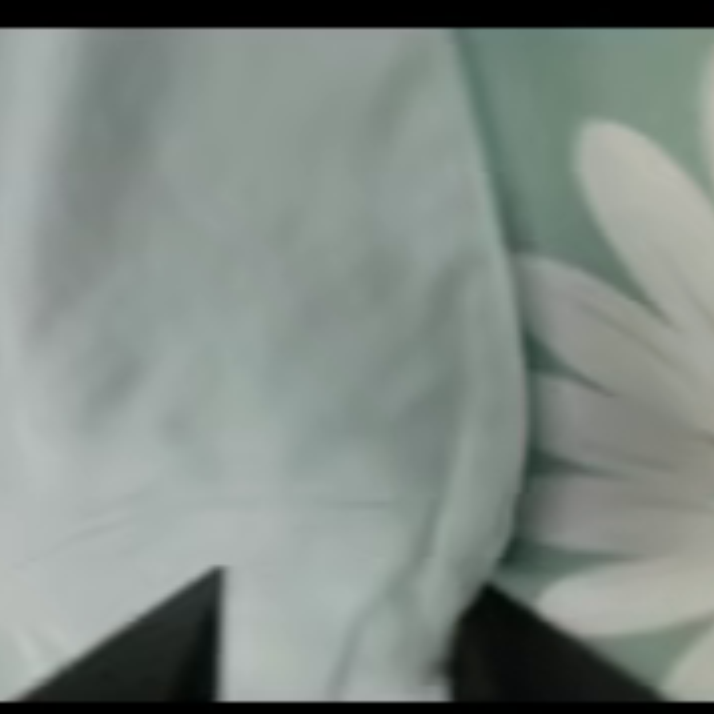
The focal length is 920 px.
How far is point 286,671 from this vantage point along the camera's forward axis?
7.76 inches

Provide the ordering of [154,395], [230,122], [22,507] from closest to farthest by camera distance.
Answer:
1. [230,122]
2. [154,395]
3. [22,507]

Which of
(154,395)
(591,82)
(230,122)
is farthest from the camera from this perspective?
(154,395)

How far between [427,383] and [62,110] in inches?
3.02

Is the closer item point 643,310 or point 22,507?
point 643,310

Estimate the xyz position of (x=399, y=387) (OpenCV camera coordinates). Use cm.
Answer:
(0.7, 0.5, 15.3)

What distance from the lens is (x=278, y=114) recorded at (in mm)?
139

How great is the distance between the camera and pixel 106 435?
0.191 m

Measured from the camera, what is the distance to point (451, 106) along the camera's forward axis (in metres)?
0.127

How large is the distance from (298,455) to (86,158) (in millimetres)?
64

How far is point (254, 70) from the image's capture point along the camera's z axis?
138 mm

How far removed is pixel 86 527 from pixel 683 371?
14.1 centimetres

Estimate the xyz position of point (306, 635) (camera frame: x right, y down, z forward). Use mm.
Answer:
(-10, 58, 189)

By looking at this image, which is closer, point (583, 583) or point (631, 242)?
point (631, 242)

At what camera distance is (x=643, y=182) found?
0.393 feet

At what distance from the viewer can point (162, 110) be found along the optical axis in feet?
0.485

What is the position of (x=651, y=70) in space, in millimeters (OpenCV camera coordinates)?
(35, -34, 114)

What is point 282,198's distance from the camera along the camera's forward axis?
5.71 inches

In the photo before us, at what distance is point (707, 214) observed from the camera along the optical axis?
11.8 centimetres

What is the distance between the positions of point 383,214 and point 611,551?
0.064 m

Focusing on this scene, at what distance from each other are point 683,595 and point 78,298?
4.70 inches
